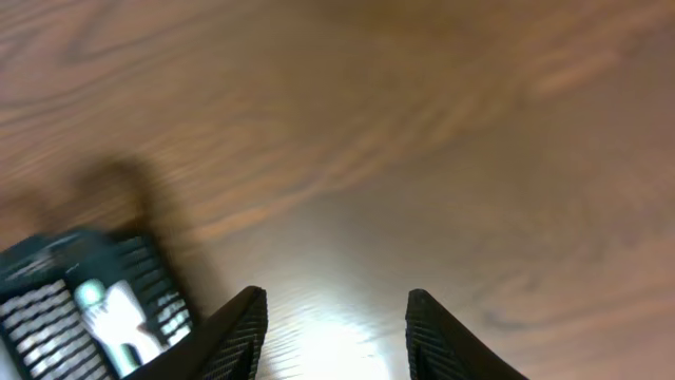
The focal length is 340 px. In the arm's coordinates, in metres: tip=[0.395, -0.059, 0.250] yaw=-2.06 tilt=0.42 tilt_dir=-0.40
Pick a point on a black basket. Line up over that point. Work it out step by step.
Black basket: pixel (47, 265)
Going straight down, the gripper lands at: (345, 219)
Gap right in the picture ≈ -0.280 m
Gap up in the picture ≈ -0.040 m
Picture right, in the arm's axes = (cos(yaw), sin(yaw)) = (cos(-2.06), sin(-2.06)) = (-0.470, -0.883)
Picture up, in the arm's axes = (-sin(yaw), cos(yaw)) = (0.883, -0.470)
Move = gap right * picture right + gap up * picture up = -0.280 * (-0.470, -0.883) + (-0.040) * (0.883, -0.470) = (0.096, 0.266) m
Target = tip + move = (0.395, -0.059) + (0.096, 0.266) = (0.491, 0.207) m
Length of the move = sqrt(0.096^2 + 0.266^2) = 0.283 m
Lined up to begin with (within 0.02 m)? 0.283 >= 0.02, so no
